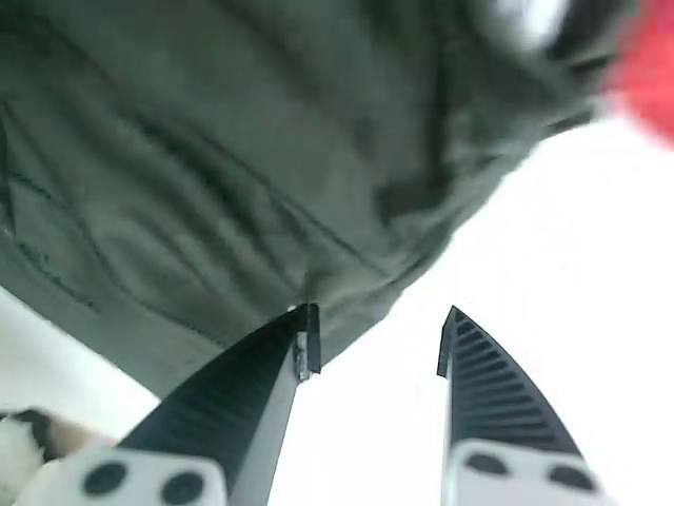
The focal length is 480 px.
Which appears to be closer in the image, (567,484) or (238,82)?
(567,484)

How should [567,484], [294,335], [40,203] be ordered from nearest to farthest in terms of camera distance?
1. [567,484]
2. [294,335]
3. [40,203]

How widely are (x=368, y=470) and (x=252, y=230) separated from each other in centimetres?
11.7

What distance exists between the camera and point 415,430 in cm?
18.4

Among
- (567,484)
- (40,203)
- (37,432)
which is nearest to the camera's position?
(567,484)

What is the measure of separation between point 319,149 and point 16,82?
0.083m

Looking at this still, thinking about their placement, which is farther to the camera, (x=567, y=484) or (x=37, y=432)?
(x=37, y=432)

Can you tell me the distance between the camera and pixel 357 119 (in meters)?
0.129

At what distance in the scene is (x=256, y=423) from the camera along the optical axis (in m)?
0.089

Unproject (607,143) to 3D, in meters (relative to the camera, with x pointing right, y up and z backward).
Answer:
(0.074, 0.027, -0.128)

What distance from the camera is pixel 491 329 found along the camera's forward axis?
6.30 inches

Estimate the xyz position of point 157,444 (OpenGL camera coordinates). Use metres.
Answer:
(-0.030, -0.034, -0.082)

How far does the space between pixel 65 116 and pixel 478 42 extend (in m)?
0.110

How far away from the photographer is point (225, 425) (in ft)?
0.288

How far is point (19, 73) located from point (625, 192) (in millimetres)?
168

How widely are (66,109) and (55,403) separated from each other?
12.1cm

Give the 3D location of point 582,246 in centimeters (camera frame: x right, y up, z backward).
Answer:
(7.5, 0.0, -14.3)

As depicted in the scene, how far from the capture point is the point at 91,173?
0.456 ft

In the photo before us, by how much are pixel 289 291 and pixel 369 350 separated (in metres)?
0.038

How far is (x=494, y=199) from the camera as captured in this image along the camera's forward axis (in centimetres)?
13.8

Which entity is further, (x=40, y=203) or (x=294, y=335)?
(x=40, y=203)

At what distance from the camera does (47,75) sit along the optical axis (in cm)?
12.8

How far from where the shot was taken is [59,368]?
0.181 metres
